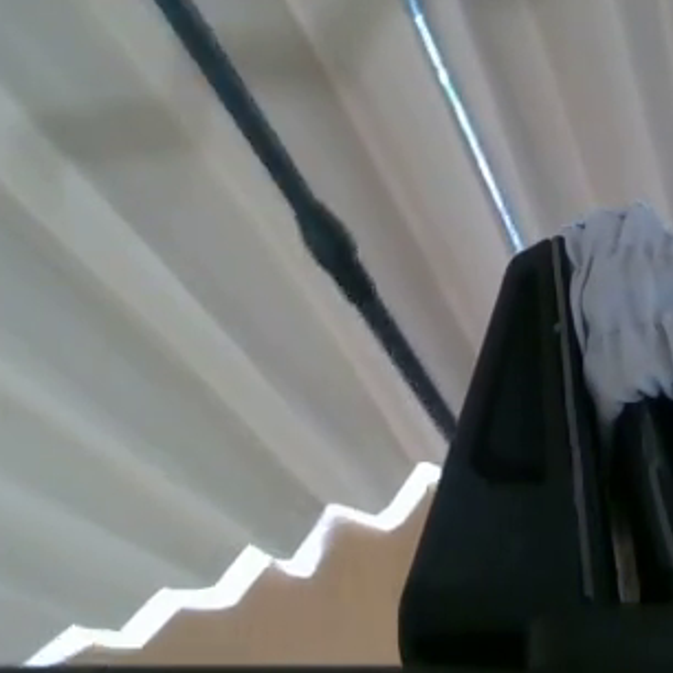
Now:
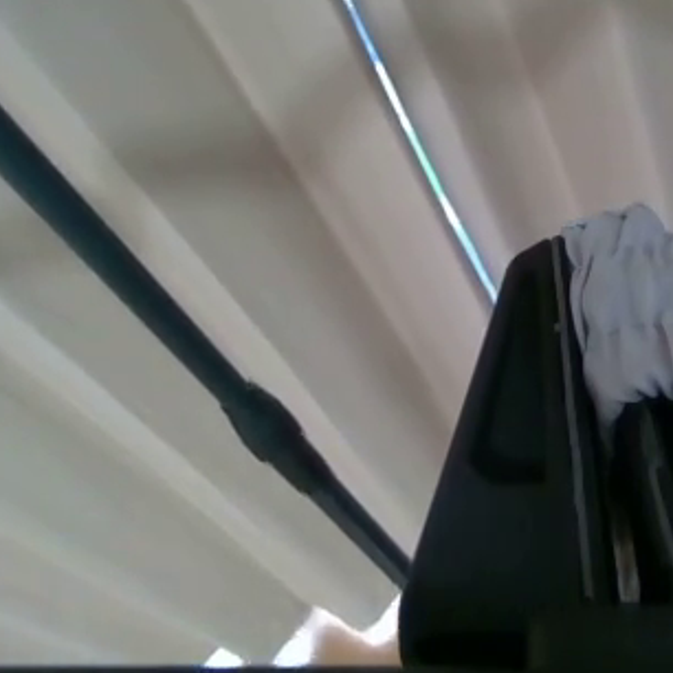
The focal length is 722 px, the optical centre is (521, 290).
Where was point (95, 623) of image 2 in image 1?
[139, 512]
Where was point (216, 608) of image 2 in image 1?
[246, 499]
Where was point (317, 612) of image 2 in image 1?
[334, 508]
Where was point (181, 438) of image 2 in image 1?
[224, 325]
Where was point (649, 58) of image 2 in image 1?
out of view
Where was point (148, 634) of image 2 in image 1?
[185, 524]
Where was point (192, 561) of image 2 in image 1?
[226, 453]
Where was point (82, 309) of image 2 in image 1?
[145, 199]
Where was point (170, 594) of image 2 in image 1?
[206, 484]
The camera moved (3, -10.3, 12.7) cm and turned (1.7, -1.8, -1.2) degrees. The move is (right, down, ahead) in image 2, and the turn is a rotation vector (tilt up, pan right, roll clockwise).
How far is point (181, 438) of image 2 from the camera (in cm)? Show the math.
Match in image 1: (224, 325)
Lens distortion: small
Corrected for the turn = (224, 325) rotated by (-1.7, 1.8, 1.2) degrees = (249, 340)
Parallax in y = 340 - 438 = -98 px
Pixels from centre = 340 - 290 = 50 px
Depth = (focal length * move down - pixels from centre * move ahead) / parallax = (722 * (-10.3) - 50 * 12.7) / (-98) = (-7436.6 - 635) / (-98) = -8071.6 / (-98) = 82.4 cm
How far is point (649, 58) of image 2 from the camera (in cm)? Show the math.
Match in image 1: out of view, so can't triangulate
Depth ≈ 63.8 cm
